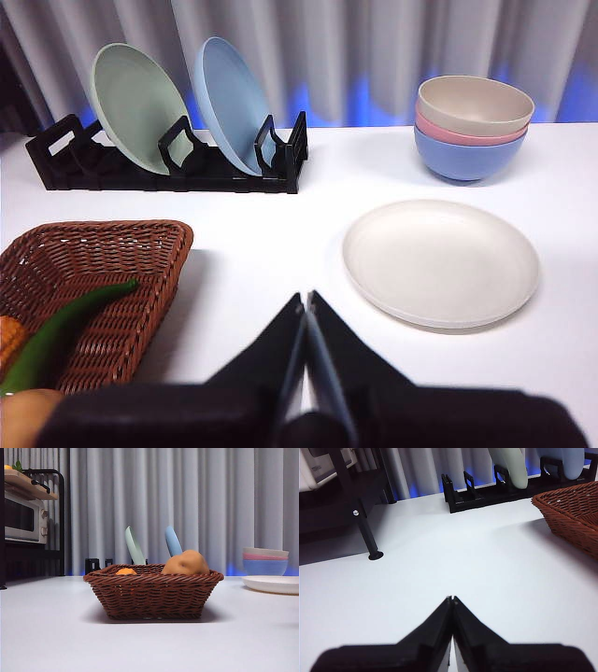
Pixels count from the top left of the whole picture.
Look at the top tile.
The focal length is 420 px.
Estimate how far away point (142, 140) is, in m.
0.617
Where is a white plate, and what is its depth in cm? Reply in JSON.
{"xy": [439, 262], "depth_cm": 46.8}
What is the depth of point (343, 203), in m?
0.581
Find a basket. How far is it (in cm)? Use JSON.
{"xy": [121, 252], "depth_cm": 46.0}
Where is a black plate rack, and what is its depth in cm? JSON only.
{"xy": [172, 167], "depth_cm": 61.8}
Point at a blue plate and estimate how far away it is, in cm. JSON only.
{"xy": [233, 102], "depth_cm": 62.6}
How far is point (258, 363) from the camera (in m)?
0.086
